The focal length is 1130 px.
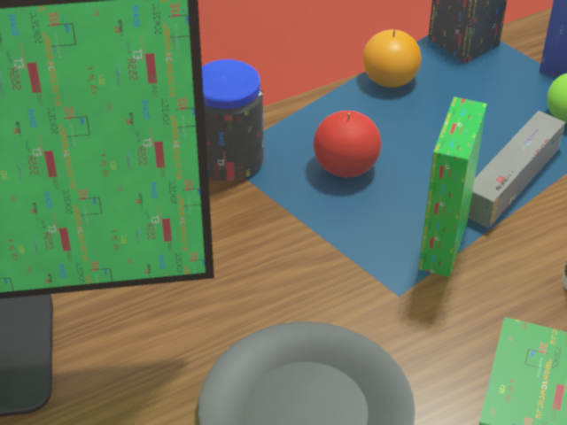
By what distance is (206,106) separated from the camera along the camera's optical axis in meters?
1.327

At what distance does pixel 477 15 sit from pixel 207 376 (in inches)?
25.88

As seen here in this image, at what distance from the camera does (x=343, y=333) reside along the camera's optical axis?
3.986 feet

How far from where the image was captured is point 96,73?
38.04 inches

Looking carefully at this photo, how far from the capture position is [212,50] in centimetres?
313.0

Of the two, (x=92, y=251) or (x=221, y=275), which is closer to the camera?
(x=92, y=251)

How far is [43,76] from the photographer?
0.961 metres

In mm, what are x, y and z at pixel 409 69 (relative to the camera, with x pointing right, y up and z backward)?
(167, 189, -1497)

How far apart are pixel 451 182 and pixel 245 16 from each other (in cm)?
213.8

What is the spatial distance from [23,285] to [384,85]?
1.970 ft

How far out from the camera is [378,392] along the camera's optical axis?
1165mm

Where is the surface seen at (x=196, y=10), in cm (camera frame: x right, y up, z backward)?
(-7.2, 16.7, -93.5)

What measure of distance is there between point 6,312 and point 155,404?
206 millimetres

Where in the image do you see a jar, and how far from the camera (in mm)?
(233,119), 1327 mm

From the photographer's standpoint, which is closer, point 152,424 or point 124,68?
point 124,68

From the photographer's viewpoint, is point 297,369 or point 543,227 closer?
point 297,369

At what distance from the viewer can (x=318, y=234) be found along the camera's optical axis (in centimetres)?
133.9

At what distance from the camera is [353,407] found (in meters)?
1.158
